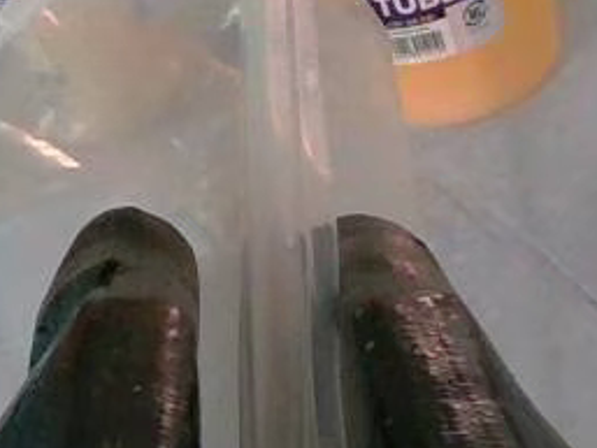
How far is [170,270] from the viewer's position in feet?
0.262

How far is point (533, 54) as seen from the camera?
0.740 ft

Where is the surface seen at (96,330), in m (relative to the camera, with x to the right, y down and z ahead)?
(-0.015, 0.008, 0.069)

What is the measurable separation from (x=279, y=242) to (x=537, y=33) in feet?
0.486

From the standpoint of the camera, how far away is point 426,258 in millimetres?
91

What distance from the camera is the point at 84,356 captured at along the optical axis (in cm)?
6.7

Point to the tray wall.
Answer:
[126,49]

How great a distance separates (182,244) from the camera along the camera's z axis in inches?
3.38

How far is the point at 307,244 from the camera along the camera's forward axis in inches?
3.71

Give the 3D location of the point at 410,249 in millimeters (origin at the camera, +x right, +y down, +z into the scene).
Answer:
(10, 2, 91)

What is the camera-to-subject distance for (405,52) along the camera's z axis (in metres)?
0.217

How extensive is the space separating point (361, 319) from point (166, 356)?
0.018 meters

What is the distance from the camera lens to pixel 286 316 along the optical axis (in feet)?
0.291
